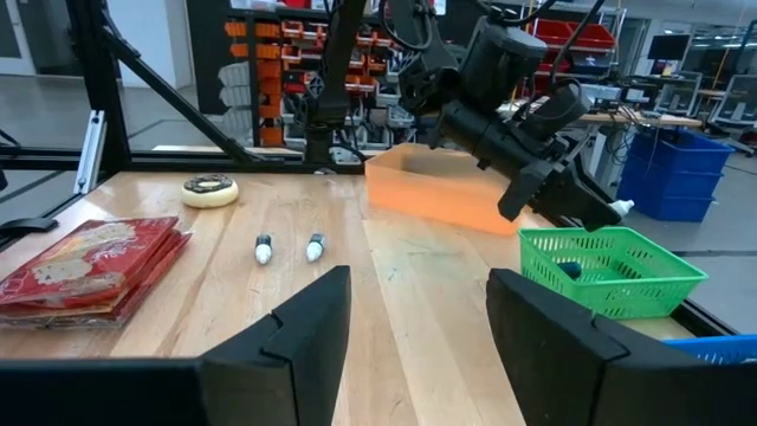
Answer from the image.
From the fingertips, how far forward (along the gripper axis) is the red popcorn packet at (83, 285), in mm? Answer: 186 millimetres
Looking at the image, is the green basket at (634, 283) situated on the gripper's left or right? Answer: right
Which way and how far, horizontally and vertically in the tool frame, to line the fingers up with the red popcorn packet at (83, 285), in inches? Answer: left: 10.5 inches and down: 4.6 inches
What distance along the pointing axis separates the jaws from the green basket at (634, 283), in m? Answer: 0.223 metres
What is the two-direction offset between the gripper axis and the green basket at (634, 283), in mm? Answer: right: 233 millimetres and down: 135 millimetres
